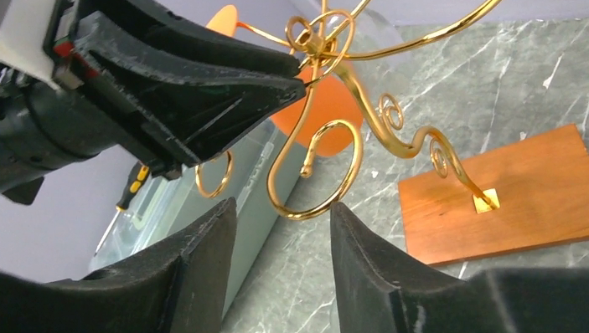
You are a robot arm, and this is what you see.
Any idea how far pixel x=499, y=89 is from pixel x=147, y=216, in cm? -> 54.6 centimetres.
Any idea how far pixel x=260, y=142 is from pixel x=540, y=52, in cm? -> 40.9 centimetres.
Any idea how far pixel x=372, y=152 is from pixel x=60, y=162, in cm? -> 46.0 centimetres.
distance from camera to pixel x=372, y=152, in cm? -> 58.7 centimetres.
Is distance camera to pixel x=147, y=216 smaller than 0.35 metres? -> No.
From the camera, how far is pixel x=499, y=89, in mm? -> 476 millimetres.
